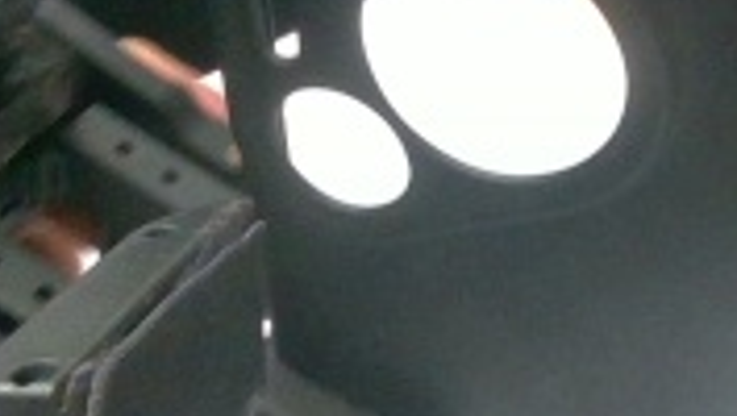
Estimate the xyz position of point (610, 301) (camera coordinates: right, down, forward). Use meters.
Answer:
(0.036, 0.014, 0.130)

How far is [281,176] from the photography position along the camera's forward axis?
14.5 centimetres

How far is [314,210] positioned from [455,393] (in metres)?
0.04

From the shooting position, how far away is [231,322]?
8.9 cm

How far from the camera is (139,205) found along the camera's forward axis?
0.599ft

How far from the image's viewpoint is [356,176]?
139mm

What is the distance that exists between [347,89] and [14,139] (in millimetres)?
73

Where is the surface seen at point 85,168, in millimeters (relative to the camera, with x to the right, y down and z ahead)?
(-53, -8, 183)

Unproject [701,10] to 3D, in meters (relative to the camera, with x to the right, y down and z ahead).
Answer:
(0.040, -0.024, 0.104)

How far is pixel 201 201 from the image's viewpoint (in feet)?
0.60

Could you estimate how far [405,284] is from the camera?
14.4 cm

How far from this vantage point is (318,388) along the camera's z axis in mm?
162

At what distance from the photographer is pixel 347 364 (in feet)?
0.52

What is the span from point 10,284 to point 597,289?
0.10 meters

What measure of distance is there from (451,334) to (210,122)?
0.241ft

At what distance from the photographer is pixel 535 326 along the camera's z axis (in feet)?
0.45
